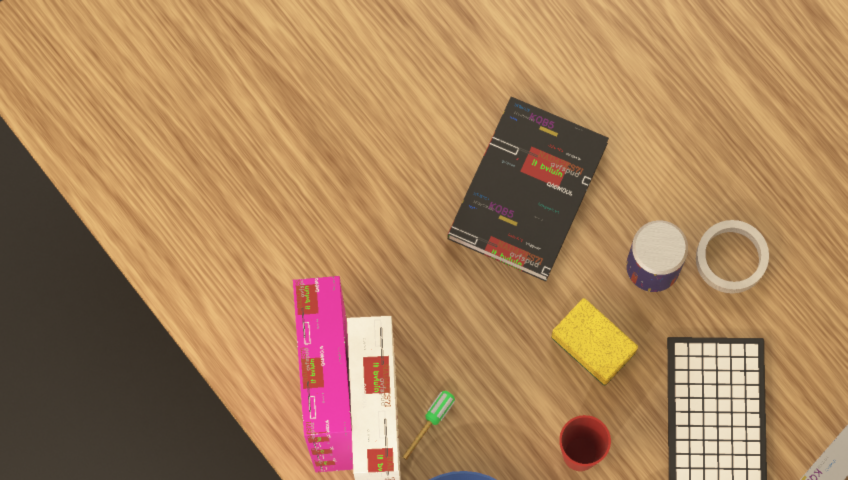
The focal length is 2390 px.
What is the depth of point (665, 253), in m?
3.160
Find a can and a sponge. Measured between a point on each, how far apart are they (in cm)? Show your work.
Can: at (656, 256), depth: about 315.9 cm
Sponge: at (594, 341), depth: about 320.3 cm
Difference across the image: about 13.9 cm
Depth difference = 320.3 - 315.9 = 4.4 cm
Distance = sqrt(difference across the image^2 + depth difference^2) = sqrt(13.9^2 + 4.4^2) = 14.6 cm
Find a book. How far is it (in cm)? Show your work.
Location: (528, 188)
Edge pixels: (496, 259), (559, 117)
Apparent size = sqrt((559 - 496)^2 + (259 - 117)^2) = 155 px
True size: about 22.0 cm
Depth = focal length * true size / apparent size = 2390 * 22.0 / 155 = 339.2 cm
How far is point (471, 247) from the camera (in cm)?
327.3
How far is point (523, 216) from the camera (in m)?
3.259
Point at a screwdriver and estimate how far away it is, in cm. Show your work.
Location: (433, 417)
Edge pixels: (404, 457), (450, 393)
Apparent size = sqrt((450 - 404)^2 + (457 - 393)^2) = 79 px
True size: about 10.5 cm
Depth = focal length * true size / apparent size = 2390 * 10.5 / 79 = 317.7 cm
